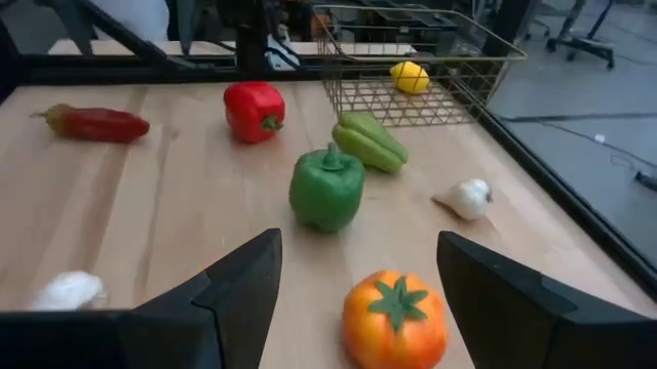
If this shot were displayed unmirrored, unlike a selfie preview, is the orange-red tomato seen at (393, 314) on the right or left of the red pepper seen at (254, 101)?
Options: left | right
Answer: right
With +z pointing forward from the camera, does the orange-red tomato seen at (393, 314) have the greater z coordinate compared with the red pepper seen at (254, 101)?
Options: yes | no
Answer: no
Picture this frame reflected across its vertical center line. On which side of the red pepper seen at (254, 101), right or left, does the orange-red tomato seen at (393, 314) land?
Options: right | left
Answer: left
